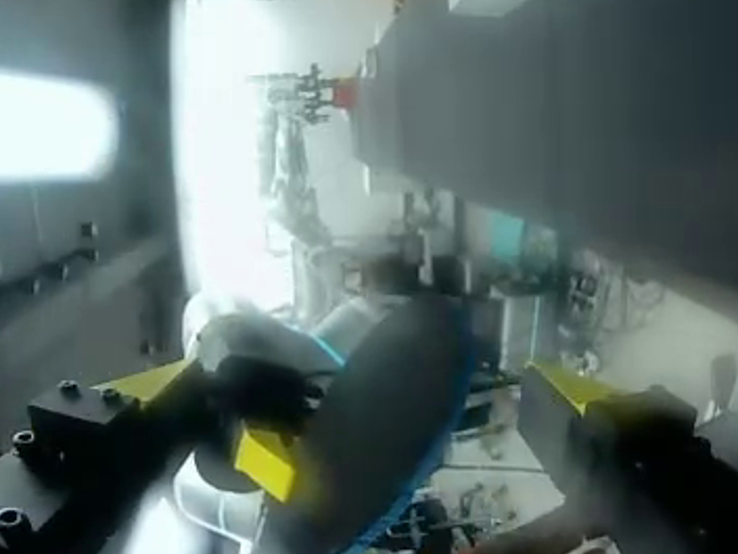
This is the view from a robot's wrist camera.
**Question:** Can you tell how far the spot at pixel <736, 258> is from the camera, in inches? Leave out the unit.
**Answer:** 11.4

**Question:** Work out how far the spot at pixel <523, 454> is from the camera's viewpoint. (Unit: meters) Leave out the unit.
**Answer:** 2.459

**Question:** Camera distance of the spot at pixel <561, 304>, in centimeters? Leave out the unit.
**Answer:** 193.2

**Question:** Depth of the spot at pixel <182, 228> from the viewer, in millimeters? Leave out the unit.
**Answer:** 4475

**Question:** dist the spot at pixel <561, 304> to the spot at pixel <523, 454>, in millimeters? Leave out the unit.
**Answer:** 1110

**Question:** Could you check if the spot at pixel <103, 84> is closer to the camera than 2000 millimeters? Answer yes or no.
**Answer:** no

